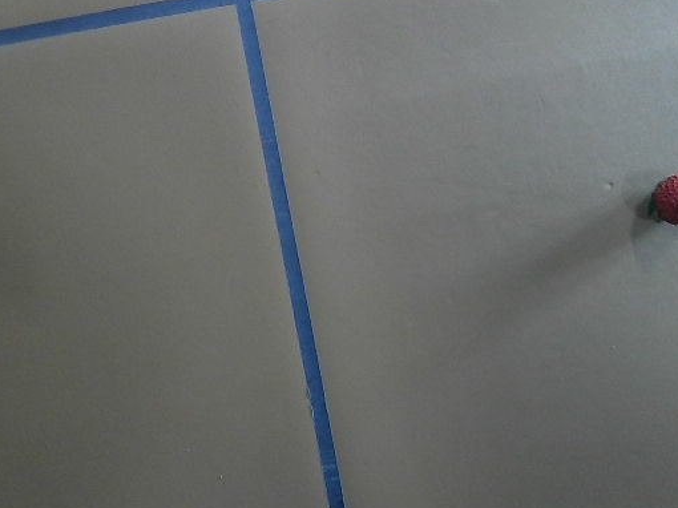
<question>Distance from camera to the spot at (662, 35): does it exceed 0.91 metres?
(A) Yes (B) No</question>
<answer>(B) No</answer>
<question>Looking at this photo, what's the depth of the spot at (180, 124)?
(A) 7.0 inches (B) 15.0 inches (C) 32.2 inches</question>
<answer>(B) 15.0 inches</answer>
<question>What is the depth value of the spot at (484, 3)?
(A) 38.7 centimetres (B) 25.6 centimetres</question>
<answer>(A) 38.7 centimetres</answer>
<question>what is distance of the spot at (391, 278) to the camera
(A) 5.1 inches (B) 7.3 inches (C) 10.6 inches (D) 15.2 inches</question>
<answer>(D) 15.2 inches</answer>
